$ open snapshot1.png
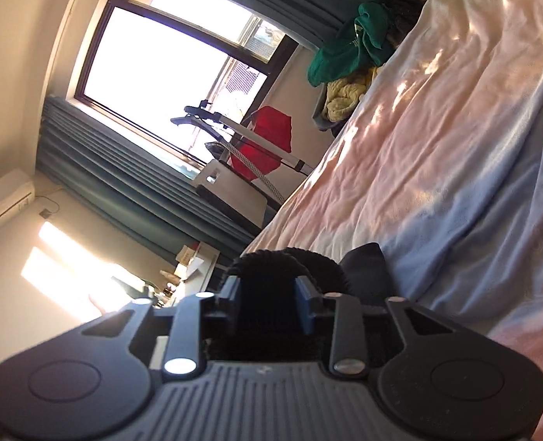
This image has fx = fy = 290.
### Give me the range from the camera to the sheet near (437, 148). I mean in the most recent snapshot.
Approximately 30.1 centimetres

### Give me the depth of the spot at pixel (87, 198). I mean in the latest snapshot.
Approximately 208.6 centimetres

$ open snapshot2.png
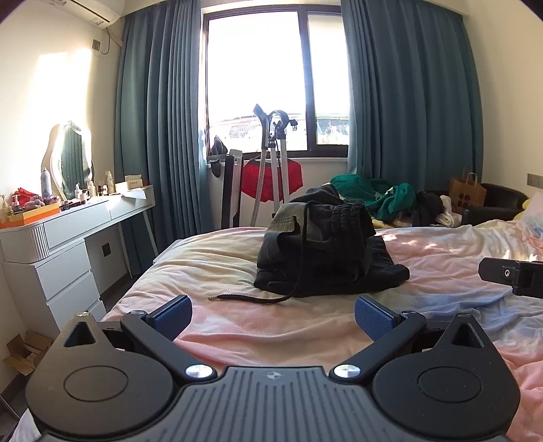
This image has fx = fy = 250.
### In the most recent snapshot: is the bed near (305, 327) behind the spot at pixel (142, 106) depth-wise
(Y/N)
N

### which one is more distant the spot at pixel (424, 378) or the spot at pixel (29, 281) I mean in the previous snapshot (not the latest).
The spot at pixel (29, 281)

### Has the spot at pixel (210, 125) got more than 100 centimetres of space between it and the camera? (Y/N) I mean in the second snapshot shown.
Y

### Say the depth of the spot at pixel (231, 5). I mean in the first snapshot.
Approximately 147.2 centimetres

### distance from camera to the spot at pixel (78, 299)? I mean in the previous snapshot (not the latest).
Approximately 158.5 centimetres

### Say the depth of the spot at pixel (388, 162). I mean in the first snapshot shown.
Approximately 40.2 centimetres

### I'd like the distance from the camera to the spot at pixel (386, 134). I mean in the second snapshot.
Approximately 165.1 centimetres

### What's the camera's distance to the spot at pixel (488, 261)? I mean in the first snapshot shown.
Approximately 17.2 centimetres

